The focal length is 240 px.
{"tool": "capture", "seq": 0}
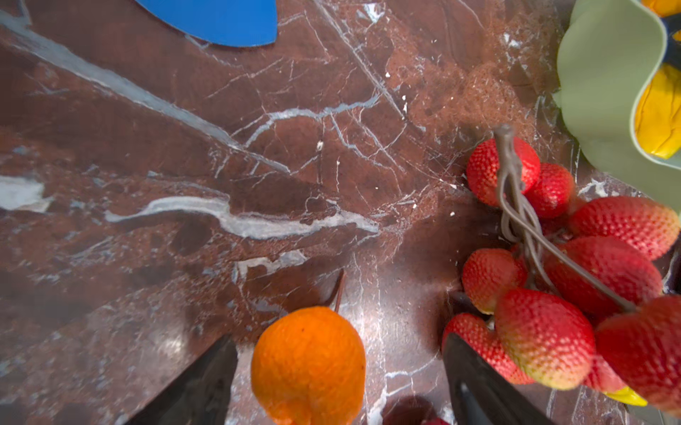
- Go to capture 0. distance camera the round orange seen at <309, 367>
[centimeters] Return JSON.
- {"answer_cm": 8.5}
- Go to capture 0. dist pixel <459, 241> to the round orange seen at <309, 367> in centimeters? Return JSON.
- {"answer_cm": 12.5}
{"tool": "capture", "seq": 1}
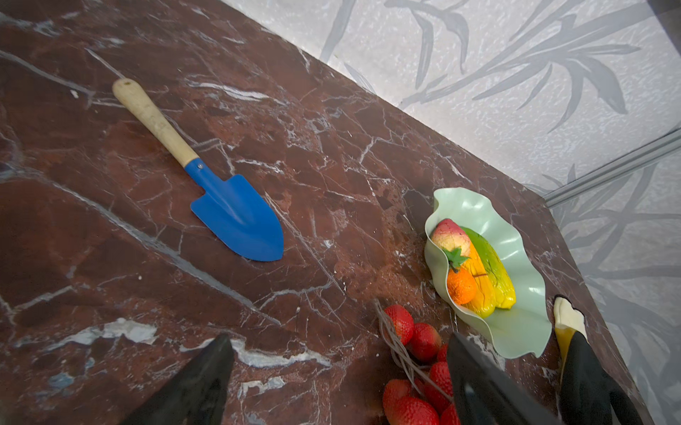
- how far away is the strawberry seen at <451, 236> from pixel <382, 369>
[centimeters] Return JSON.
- {"answer_cm": 16.8}
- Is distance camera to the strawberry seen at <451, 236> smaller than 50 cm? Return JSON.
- {"answer": true}
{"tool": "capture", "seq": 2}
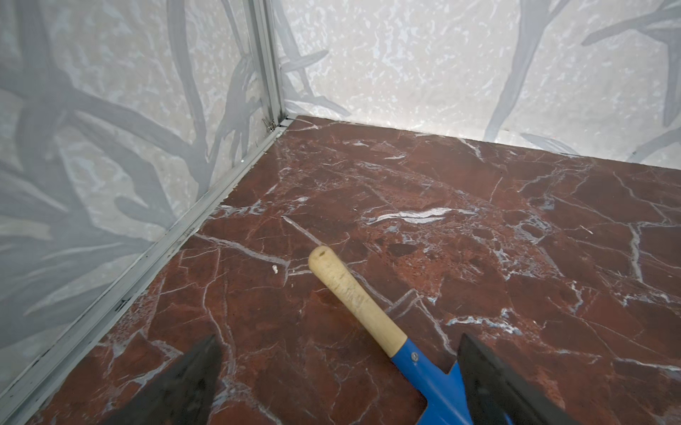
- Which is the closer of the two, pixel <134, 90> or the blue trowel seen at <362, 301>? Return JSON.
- {"answer": "blue trowel seen at <362, 301>"}
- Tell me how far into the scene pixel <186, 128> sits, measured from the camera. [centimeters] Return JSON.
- {"answer_cm": 31.1}
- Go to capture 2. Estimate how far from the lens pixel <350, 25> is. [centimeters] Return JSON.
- {"answer_cm": 36.3}
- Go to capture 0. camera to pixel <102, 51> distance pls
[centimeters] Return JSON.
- {"answer_cm": 9.6}
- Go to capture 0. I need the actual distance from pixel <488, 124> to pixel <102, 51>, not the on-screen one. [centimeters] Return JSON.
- {"answer_cm": 21.3}
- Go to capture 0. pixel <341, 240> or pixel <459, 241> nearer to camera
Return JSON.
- {"answer": "pixel <341, 240>"}
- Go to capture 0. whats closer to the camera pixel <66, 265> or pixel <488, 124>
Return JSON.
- {"answer": "pixel <66, 265>"}
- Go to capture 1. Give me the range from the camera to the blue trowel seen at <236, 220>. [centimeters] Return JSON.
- {"answer_cm": 24.0}
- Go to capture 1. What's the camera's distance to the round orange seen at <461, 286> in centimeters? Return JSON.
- {"answer_cm": 30.2}
